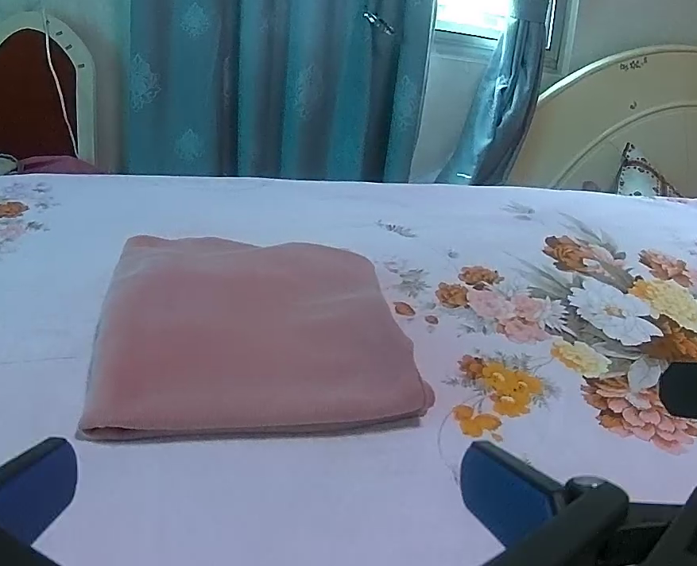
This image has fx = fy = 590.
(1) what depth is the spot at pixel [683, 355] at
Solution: 572 mm.
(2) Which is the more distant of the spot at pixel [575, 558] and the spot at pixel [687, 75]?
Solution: The spot at pixel [687, 75].
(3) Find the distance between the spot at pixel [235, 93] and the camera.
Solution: 1605 mm.
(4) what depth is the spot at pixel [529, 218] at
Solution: 855 mm.
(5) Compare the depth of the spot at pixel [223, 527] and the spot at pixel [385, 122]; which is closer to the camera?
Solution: The spot at pixel [223, 527].
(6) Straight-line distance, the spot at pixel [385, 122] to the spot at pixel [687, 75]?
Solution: 1181 mm.
